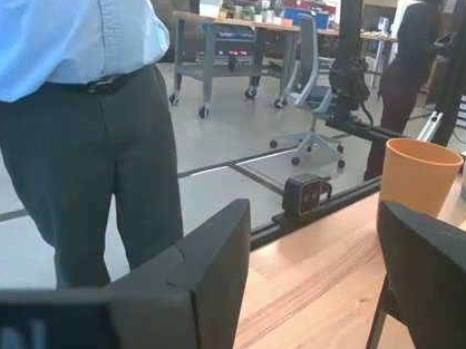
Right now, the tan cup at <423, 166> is 309 millimeters from the gripper tips.
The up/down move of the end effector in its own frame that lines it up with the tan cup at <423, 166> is 84 millimeters down.
